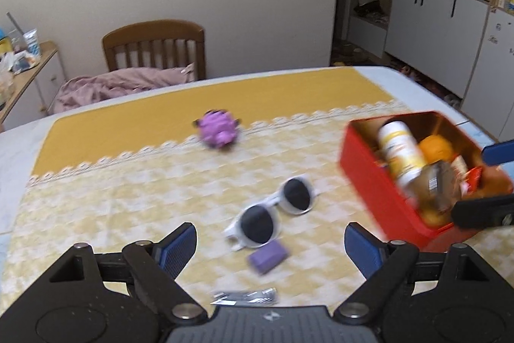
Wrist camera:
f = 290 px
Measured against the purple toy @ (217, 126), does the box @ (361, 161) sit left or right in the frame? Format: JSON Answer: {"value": "right"}
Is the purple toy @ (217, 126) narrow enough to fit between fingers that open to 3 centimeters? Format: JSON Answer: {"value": false}
